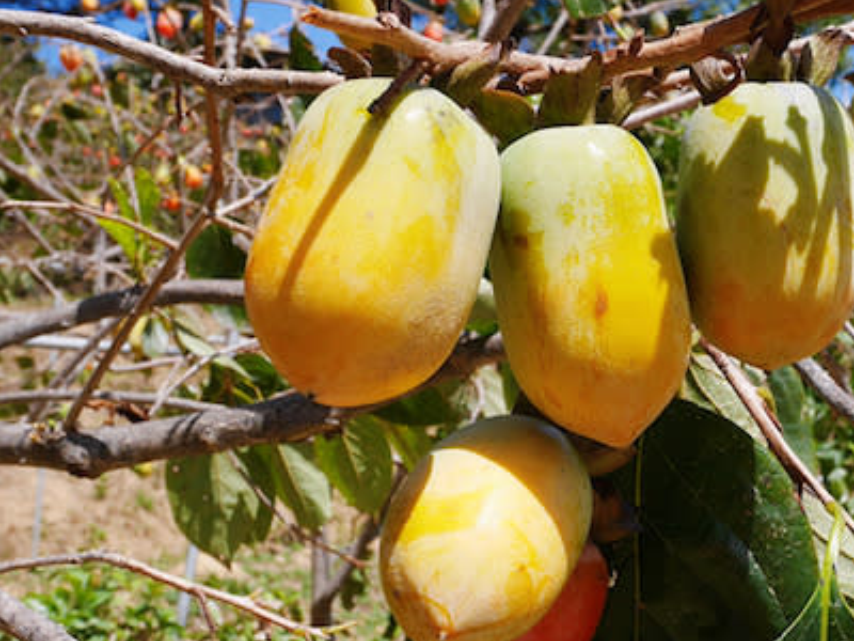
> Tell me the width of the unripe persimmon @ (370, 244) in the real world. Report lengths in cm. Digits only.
4.7
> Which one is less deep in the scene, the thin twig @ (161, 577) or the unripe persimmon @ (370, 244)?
unripe persimmon
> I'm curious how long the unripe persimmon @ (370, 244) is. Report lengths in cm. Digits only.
6.8
